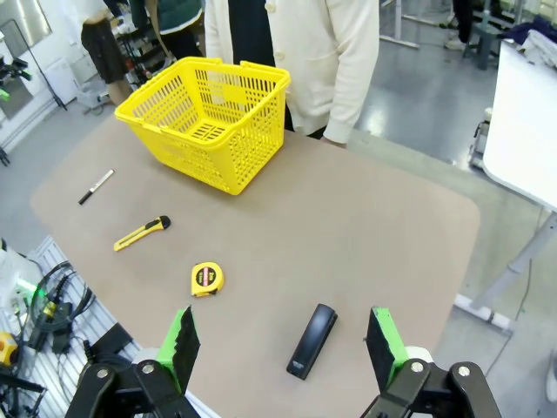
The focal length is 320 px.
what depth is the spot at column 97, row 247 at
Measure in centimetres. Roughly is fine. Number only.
66

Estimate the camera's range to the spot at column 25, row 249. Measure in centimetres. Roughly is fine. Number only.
191

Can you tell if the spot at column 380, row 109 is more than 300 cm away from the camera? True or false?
false

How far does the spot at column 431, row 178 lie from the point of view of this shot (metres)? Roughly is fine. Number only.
1.77

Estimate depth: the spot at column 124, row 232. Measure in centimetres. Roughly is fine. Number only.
67

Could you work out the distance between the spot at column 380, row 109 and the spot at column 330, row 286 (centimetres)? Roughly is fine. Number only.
205

